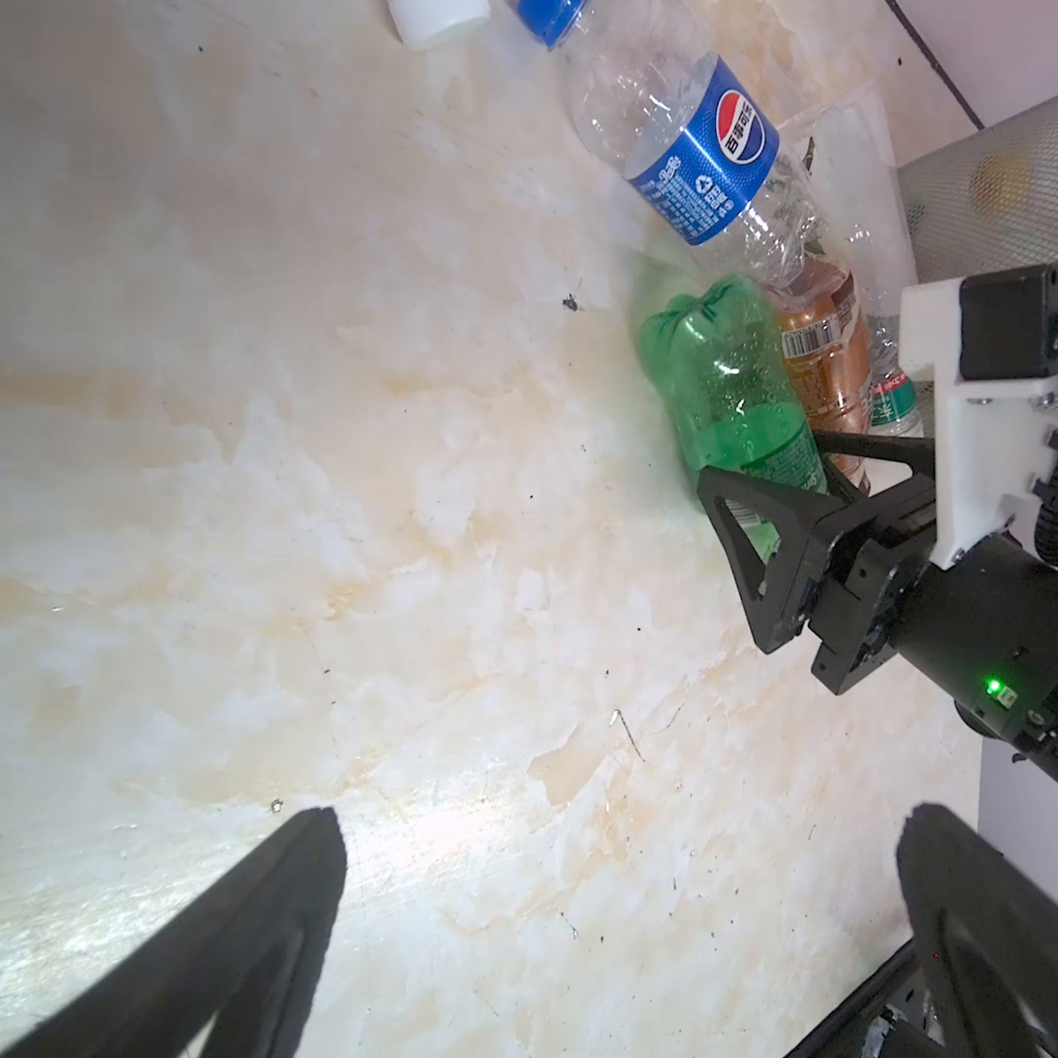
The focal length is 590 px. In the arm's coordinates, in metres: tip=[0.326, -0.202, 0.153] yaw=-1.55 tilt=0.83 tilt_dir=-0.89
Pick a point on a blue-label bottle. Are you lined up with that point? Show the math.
Blue-label bottle: at (704, 157)
Spot straight below the gripper: (334, 670)
Error right in the picture ≈ 0.126 m
Error up in the picture ≈ 0.186 m
Picture right, in the arm's axes = (cos(yaw), sin(yaw)) = (cos(-1.55), sin(-1.55)) = (0.021, -1.000)
Picture up, in the arm's axes = (-sin(yaw), cos(yaw)) = (1.000, 0.021)
Move = error right × picture right + error up × picture up = 0.126 × (0.021, -1.000) + 0.186 × (1.000, 0.021) = (0.189, -0.122) m
New position = tip + move = (0.326, -0.202) + (0.189, -0.122) = (0.515, -0.324) m
Length of the move = √(0.189² + (-0.122)²) = 0.225 m
Lined up (within 0.02 m)? 0.225 ≥ 0.02, so no
